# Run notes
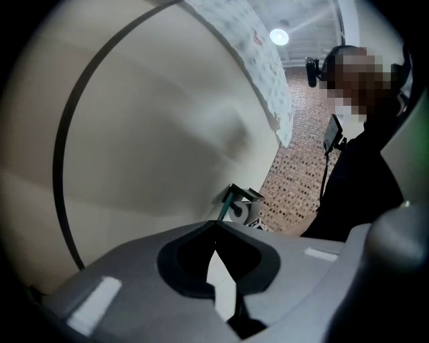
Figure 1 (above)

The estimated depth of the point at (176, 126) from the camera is 0.7 feet.
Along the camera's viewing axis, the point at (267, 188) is 7.1 feet out.
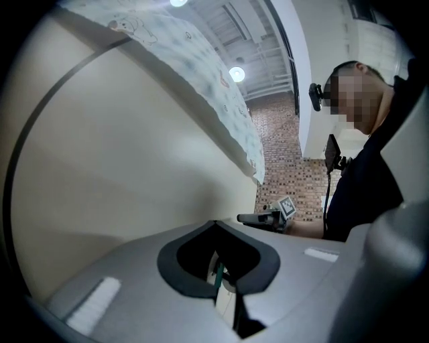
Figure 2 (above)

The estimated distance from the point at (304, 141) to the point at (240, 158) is 8.0 feet.
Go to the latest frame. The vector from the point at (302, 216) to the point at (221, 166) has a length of 8.4 feet.
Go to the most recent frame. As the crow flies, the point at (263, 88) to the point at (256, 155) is 15.6 feet.
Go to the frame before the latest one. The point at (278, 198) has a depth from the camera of 6.5 feet.
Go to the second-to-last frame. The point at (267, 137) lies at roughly 1.6 feet from the camera.
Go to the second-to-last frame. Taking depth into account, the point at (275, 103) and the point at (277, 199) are 7.1 feet apart.
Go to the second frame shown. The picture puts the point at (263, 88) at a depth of 10.7 feet.
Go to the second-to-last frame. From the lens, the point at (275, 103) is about 1.3 feet away.
